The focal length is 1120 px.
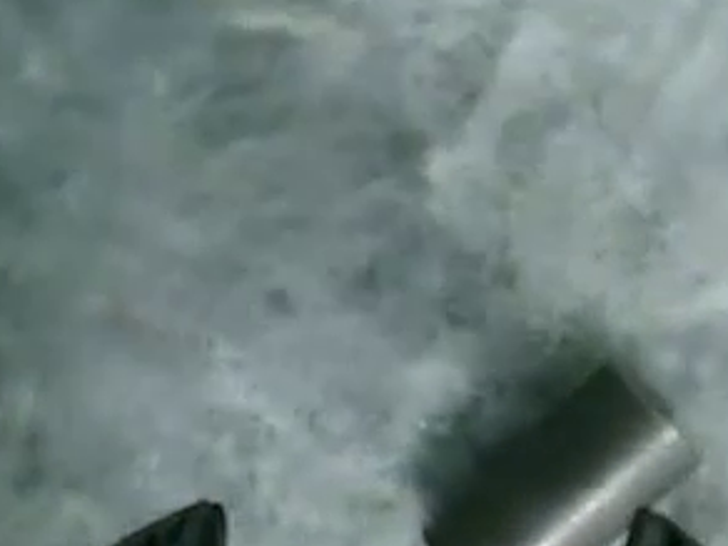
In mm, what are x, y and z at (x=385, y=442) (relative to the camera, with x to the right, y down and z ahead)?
(3, 24, 160)

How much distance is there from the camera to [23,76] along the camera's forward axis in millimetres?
163

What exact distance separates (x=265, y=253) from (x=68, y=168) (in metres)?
0.032

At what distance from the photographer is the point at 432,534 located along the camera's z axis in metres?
0.154

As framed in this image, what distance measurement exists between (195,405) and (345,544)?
3.0cm

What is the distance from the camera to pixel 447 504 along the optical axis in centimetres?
15.9

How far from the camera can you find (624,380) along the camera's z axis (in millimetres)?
150

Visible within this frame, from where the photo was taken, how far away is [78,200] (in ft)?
0.536

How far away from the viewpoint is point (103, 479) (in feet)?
0.539

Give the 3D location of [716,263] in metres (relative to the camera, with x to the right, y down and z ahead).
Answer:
(0.048, -0.001, 0.156)

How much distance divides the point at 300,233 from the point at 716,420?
63mm

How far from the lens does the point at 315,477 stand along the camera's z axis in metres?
0.161

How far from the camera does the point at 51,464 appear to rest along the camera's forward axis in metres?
0.165

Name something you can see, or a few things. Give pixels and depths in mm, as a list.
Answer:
- short grey sleeve (559, 489): 147 mm
